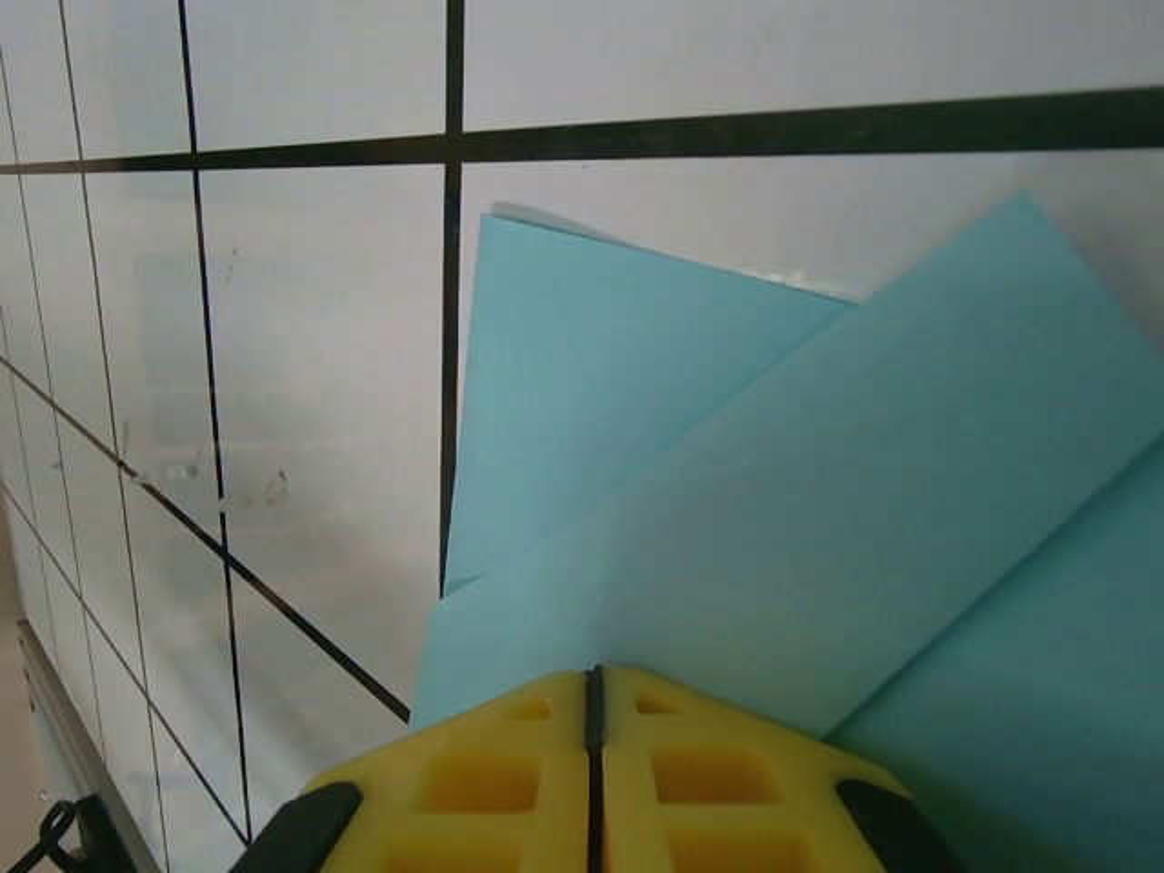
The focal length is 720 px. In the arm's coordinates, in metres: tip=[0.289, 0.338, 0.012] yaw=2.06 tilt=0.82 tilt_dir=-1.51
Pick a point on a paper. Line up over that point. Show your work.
Paper: at (819, 530)
Where the gripper would land: (612, 700)
Offset right in the picture ≈ 0.028 m
Offset up in the picture ≈ 0.029 m
Picture right, in the arm's axes = (cos(yaw), sin(yaw)) = (cos(2.06), sin(2.06)) = (-0.470, 0.883)
Picture up, in the arm's axes = (-sin(yaw), cos(yaw)) = (-0.883, -0.470)
Move = offset right * picture right + offset up * picture up = 0.028 * (-0.470, 0.883) + 0.029 * (-0.883, -0.470) = (-0.039, 0.011) m
New position = tip + move = (0.289, 0.338) + (-0.039, 0.011) = (0.250, 0.349) m
Distance to move = sqrt((-0.039)^2 + 0.011^2) = 0.041 m
Lined up already (within 0.02 m)? 0.041 >= 0.02, so no
